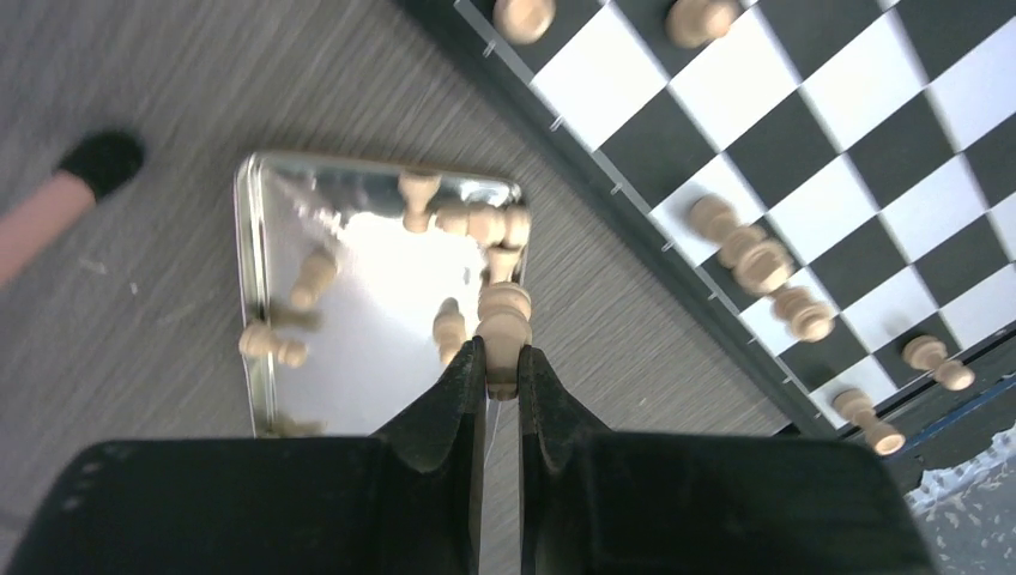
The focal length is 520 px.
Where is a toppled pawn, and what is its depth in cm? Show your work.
Pixel: (262, 344)
Endpoints: (242, 333), (303, 363)
Apparent size = sqrt((303 - 242)**2 + (363 - 333)**2) = 68 px
True size ~ 3.0 cm
Distance = focal length * true size / apparent size = 520 * 3.0 / 68 = 22.9 cm
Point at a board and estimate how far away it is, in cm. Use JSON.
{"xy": [830, 119], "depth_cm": 19.8}
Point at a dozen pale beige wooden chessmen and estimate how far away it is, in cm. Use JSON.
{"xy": [925, 356], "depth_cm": 24.8}
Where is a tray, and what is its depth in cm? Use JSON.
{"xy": [319, 203], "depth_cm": 22.0}
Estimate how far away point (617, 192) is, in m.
0.21
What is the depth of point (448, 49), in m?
0.18
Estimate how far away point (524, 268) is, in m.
0.23
